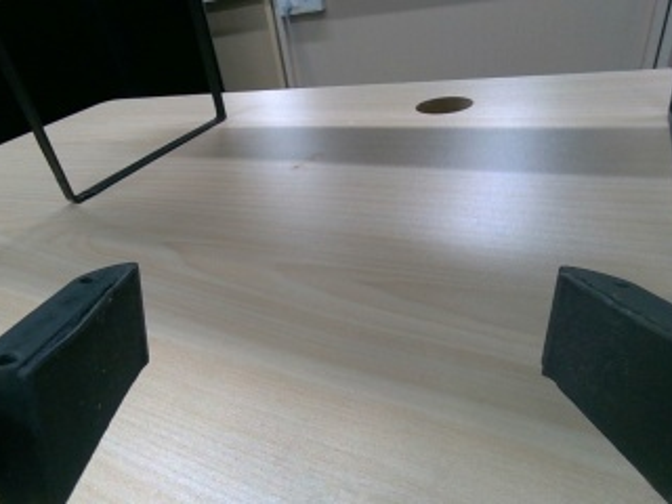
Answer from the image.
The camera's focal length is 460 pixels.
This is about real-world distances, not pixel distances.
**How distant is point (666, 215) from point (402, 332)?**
17.9 cm

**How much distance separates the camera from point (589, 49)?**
121.9 cm

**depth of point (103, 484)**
17.3 cm

